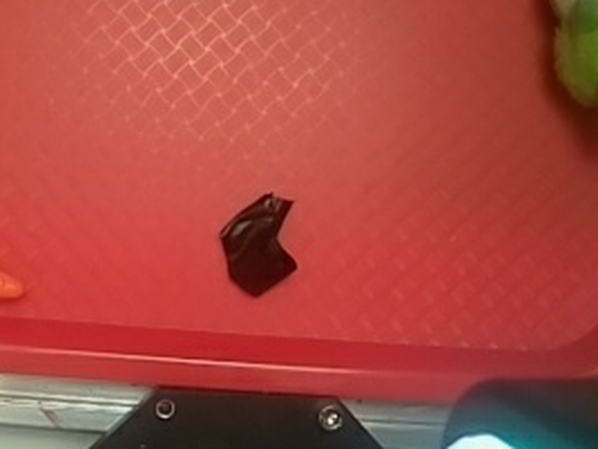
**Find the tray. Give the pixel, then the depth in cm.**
(134, 99), 27.6 cm

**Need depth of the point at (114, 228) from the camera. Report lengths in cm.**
Approximately 27.4 cm.

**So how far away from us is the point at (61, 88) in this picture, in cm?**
Approximately 27.1 cm.

